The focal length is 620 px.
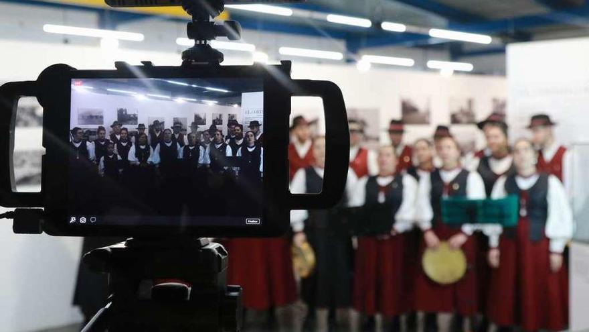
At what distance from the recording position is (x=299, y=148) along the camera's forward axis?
186 inches

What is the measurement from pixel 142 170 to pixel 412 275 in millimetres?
3898

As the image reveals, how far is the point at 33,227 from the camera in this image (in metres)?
1.07

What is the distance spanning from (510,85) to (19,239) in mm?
3750

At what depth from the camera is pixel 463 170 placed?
4.55 m

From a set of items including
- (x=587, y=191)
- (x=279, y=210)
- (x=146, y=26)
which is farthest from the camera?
(x=146, y=26)

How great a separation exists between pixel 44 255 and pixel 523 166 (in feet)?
11.5

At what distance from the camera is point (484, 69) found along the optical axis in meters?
5.30

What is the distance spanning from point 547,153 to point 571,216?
464 millimetres

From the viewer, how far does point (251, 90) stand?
1.04 m

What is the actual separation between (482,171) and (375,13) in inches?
88.8

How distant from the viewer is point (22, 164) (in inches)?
170

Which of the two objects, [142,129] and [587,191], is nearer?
[142,129]

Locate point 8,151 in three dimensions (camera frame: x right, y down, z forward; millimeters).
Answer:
(-484, -24, 1054)

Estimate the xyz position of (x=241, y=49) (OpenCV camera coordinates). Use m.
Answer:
(-0.48, -1.06, 5.73)

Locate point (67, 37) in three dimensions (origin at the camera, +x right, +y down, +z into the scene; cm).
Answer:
(-178, -100, 489)

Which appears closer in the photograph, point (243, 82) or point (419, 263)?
point (243, 82)

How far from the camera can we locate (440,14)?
255 inches

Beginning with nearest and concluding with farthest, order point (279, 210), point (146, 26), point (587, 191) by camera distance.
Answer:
point (279, 210) → point (587, 191) → point (146, 26)

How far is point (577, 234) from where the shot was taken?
4.16 metres

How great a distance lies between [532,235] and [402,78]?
63.0 inches

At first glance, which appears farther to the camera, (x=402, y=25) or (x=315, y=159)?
(x=402, y=25)

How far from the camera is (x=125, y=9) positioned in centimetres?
539
